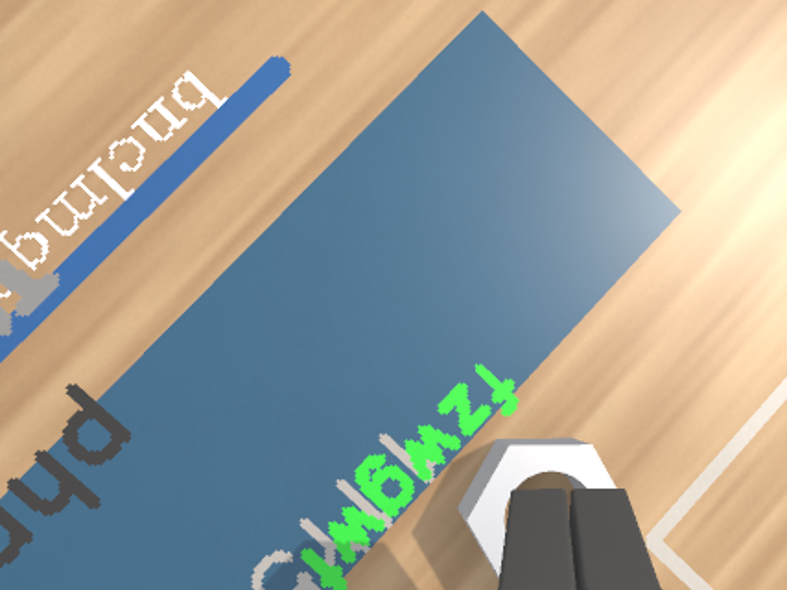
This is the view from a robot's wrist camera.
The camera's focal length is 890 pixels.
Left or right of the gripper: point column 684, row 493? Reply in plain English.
Looks like right.
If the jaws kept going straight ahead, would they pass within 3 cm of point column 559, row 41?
Nope
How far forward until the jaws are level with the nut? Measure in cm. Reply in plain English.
About 2.6 cm, forward only.
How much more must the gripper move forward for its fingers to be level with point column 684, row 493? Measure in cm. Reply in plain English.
Looks like 3.8 cm.
